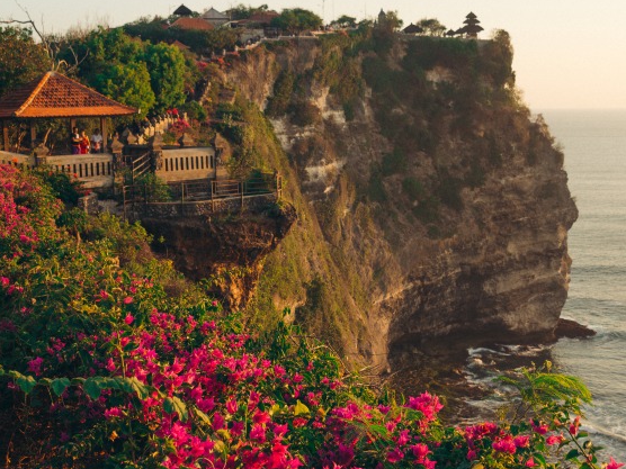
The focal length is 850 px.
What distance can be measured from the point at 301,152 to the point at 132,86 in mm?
12617

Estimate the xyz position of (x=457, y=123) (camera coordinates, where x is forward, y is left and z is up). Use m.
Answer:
(56.31, -9.61, 7.40)

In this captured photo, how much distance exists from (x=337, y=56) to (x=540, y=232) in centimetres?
1732

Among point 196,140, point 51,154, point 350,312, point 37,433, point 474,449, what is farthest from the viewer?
point 350,312

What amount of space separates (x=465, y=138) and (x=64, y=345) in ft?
159

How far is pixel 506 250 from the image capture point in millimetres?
53932

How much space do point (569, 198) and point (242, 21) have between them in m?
31.5

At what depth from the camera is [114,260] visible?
16354 millimetres

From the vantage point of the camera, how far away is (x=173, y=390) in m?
8.07

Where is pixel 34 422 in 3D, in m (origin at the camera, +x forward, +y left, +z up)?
(9.95, 3.16, -2.15)

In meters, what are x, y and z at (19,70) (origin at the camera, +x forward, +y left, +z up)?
(36.31, 11.98, 6.73)

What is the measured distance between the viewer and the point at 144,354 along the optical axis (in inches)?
348

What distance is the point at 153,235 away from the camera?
1079 inches

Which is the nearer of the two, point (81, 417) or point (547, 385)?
point (547, 385)

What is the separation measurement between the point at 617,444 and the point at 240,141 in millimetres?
22442

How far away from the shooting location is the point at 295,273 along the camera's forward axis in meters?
41.0

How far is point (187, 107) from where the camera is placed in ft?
139

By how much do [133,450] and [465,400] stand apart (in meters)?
37.0

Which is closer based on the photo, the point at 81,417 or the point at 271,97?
the point at 81,417

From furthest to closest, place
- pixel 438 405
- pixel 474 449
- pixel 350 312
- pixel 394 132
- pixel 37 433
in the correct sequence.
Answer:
pixel 394 132
pixel 350 312
pixel 37 433
pixel 438 405
pixel 474 449

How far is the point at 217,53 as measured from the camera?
5249 cm

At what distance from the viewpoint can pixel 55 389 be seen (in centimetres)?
643

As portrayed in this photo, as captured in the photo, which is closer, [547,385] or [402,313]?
[547,385]
